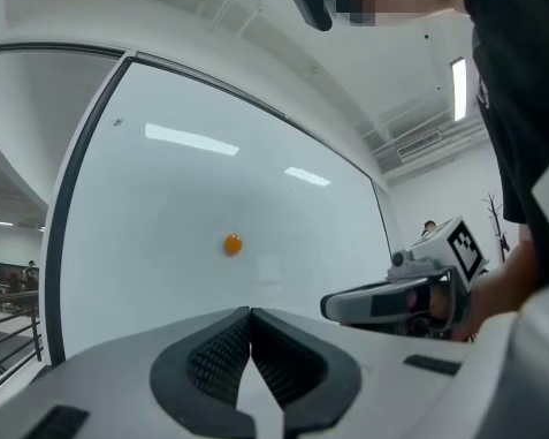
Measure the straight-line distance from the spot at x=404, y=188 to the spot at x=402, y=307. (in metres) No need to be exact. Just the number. 4.57
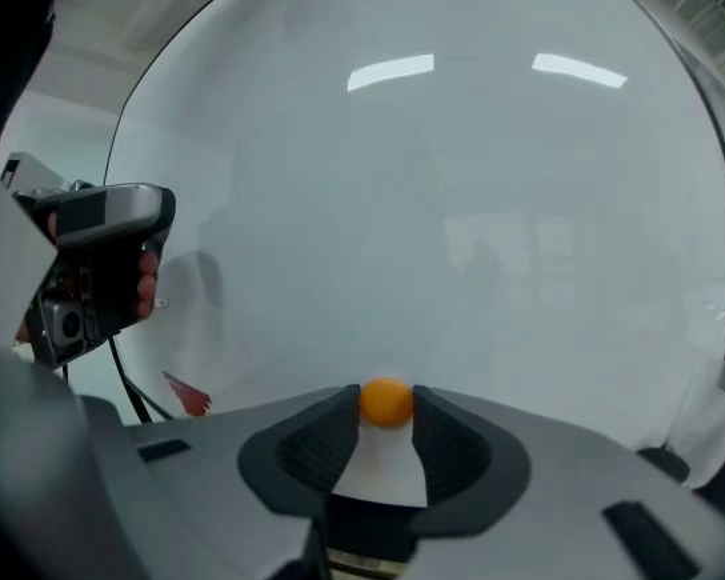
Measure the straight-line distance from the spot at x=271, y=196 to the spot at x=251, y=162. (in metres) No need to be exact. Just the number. 0.04
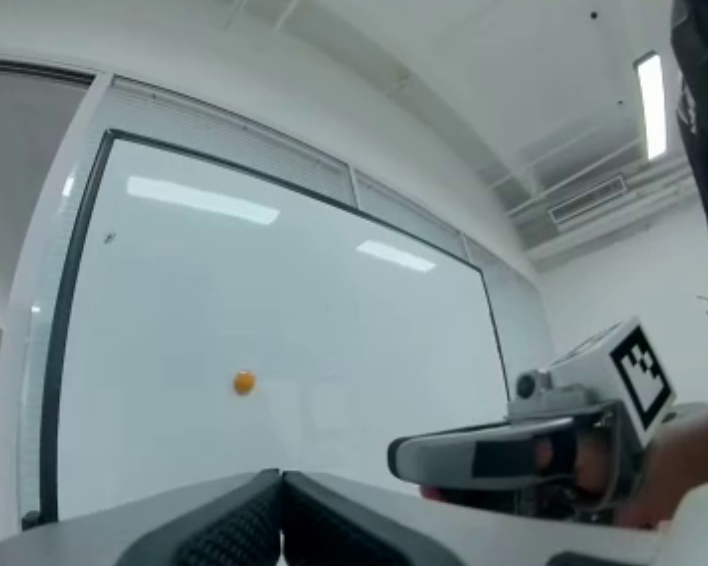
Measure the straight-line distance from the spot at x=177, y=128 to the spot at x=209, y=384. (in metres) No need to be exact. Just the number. 0.99
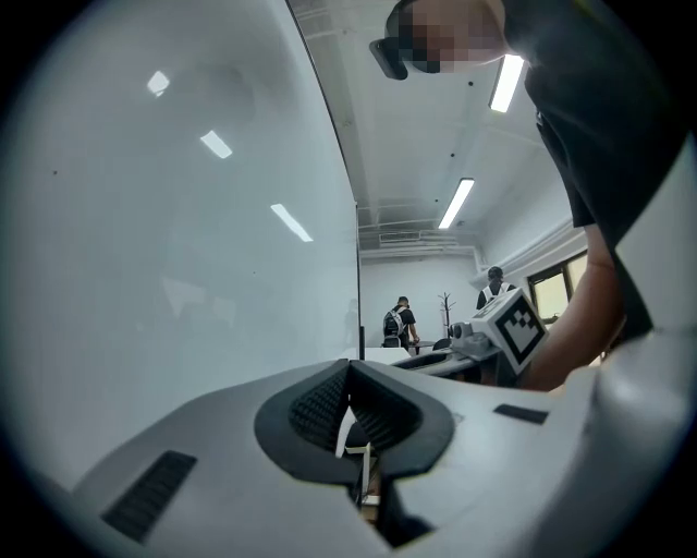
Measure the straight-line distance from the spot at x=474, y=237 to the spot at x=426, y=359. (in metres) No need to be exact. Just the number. 4.87
